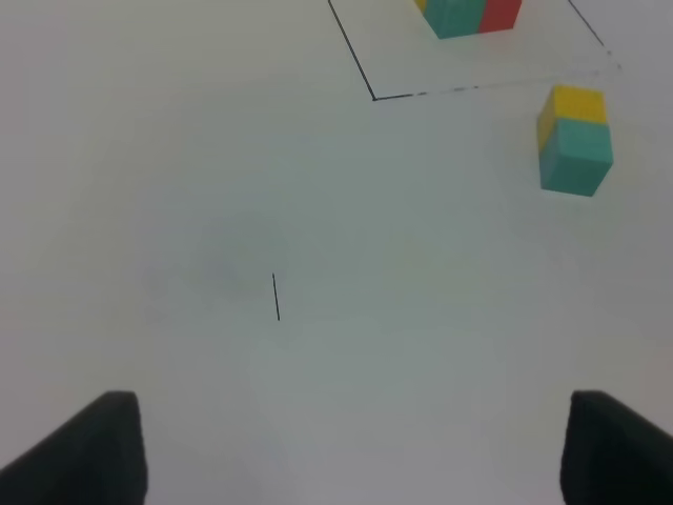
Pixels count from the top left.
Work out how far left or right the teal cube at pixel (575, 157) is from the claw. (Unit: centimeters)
Best guess: 16.7 centimeters to the right.
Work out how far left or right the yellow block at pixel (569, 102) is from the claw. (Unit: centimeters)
Best guess: 17.4 centimeters to the right.
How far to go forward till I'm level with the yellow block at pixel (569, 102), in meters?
0.398 meters in the pointing direction.
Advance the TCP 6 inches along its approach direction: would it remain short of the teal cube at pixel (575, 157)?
yes
